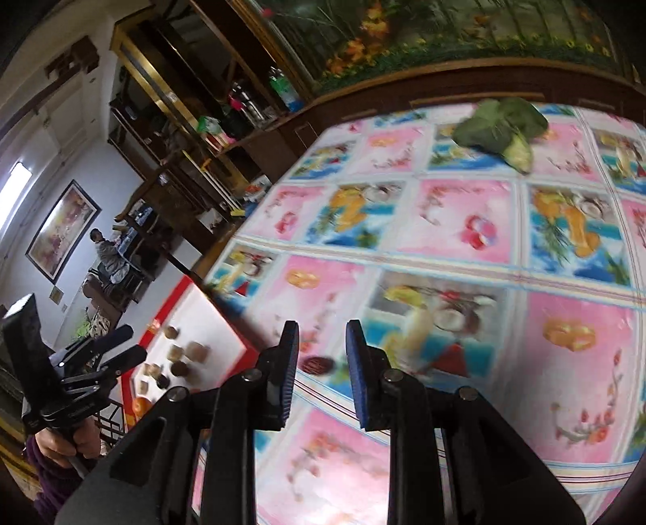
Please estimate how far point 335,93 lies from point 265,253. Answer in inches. 44.9 inches
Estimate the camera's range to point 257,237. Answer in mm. 416 millimeters
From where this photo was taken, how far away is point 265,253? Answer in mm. 382 millimeters
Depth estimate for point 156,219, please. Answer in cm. 317.7 centimeters
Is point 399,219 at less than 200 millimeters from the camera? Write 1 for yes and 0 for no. 0
